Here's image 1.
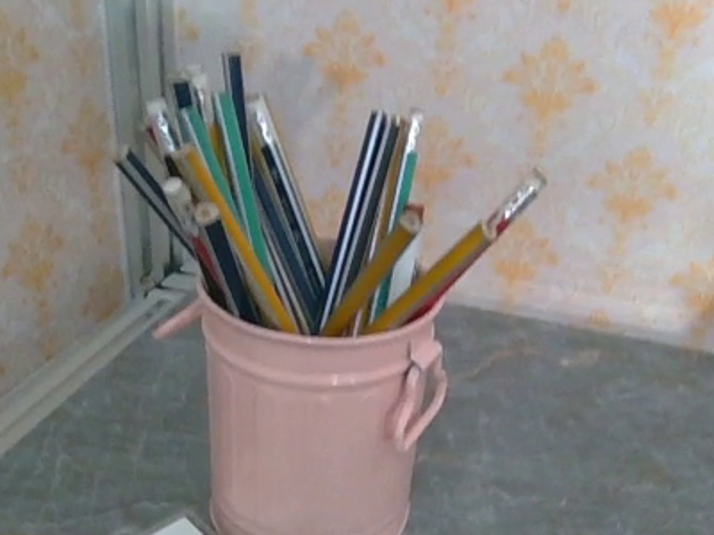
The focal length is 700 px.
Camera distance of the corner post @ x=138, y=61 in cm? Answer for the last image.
Roughly 51.1 centimeters.

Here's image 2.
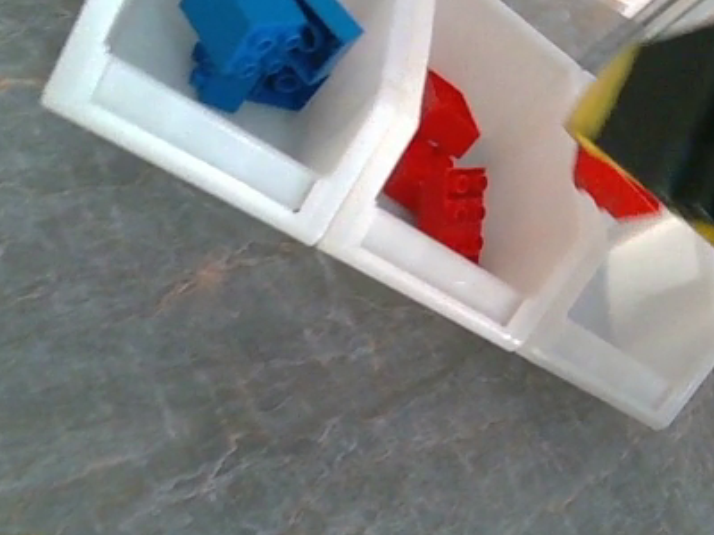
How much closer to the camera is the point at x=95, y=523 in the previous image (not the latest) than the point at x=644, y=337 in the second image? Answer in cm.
12.7 centimeters.

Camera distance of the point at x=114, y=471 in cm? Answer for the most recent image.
Roughly 24.6 centimeters.

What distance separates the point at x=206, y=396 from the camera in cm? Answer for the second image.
Roughly 27.8 centimeters.

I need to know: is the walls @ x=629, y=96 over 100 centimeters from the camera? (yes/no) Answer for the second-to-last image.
No.

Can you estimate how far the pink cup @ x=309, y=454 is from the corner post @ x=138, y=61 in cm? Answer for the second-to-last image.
Roughly 36.0 centimeters.

